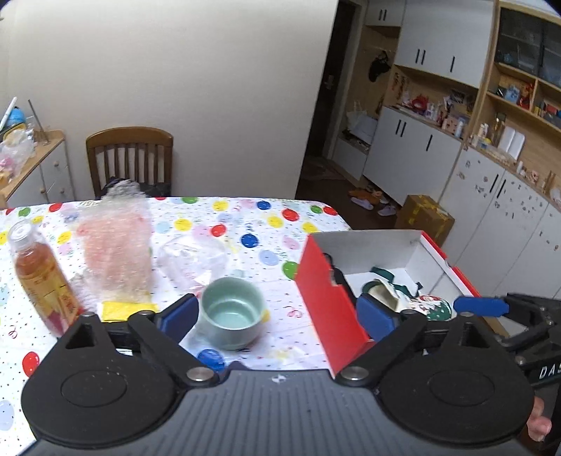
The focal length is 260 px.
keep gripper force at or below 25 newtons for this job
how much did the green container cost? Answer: can't tell from the photo
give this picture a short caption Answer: gripper over a colorful dotted tablecloth
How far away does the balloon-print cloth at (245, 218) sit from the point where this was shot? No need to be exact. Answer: I'd estimate 62 cm.
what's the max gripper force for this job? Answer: 25 newtons
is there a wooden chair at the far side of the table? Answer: yes, there is
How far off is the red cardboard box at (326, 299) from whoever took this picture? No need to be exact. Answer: The depth is 37 cm.
